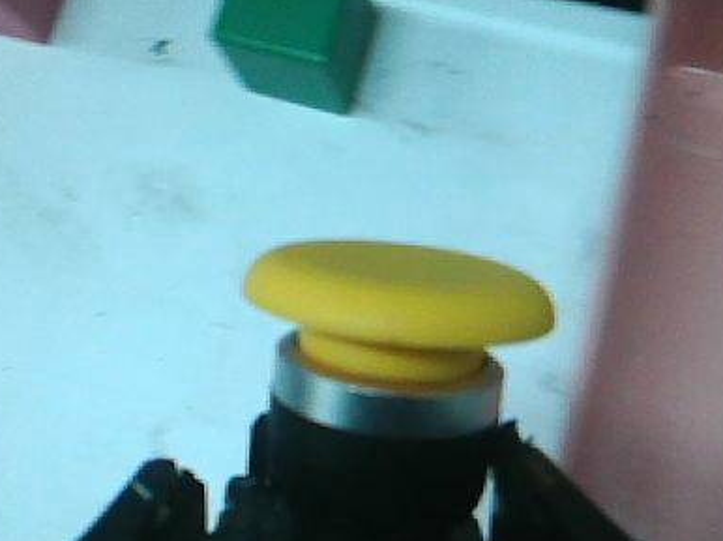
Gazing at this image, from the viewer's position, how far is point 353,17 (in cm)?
35.0

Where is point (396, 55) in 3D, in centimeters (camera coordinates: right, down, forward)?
(1.4, -8.9, 38.1)

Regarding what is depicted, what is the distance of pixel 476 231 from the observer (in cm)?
36.0

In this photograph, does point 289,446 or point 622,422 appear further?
point 622,422

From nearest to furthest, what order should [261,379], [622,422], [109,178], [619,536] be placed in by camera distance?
[619,536]
[622,422]
[261,379]
[109,178]

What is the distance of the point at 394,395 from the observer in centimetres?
9.8

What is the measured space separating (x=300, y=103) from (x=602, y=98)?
4.72 inches

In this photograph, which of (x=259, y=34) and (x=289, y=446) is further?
(x=259, y=34)

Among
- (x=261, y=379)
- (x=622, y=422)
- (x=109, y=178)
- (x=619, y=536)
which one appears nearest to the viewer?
(x=619, y=536)

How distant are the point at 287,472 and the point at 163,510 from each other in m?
0.01

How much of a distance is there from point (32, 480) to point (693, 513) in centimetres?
24.8

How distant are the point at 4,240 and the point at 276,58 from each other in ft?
0.47

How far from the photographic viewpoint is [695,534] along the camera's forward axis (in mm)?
326

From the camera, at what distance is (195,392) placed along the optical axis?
36.2 centimetres

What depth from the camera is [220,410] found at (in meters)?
0.36

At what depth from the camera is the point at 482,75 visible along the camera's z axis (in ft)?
1.23

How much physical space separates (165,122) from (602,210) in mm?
182

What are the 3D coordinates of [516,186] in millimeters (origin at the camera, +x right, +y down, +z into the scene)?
(60, -33, 362)

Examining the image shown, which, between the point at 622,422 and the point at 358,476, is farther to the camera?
the point at 622,422

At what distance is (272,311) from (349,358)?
0.01 meters

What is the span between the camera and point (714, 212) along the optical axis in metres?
0.35

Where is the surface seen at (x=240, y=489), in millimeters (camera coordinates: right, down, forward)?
(-14, 26, 110)

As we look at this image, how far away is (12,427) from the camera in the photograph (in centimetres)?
36.7
